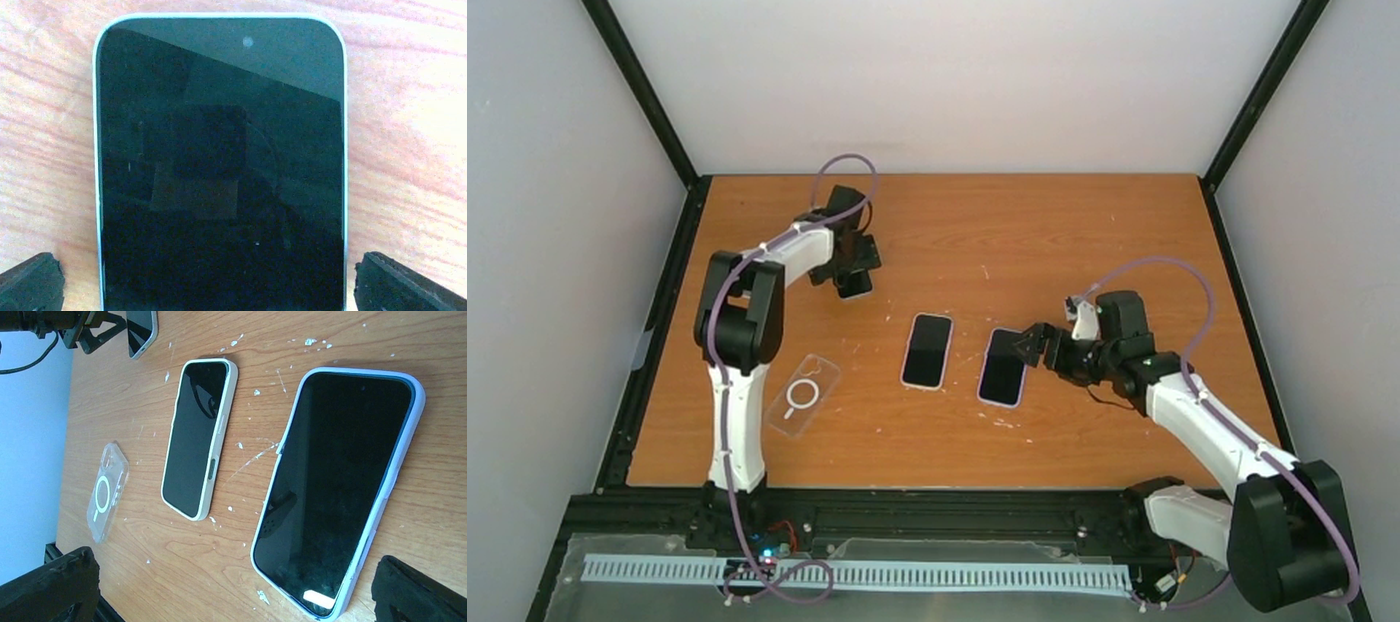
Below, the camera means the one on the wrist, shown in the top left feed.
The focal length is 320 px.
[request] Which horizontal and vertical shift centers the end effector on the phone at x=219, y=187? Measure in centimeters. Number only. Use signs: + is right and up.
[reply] [0.3, 2.5]
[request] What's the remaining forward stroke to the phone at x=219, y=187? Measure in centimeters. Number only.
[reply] 0.8
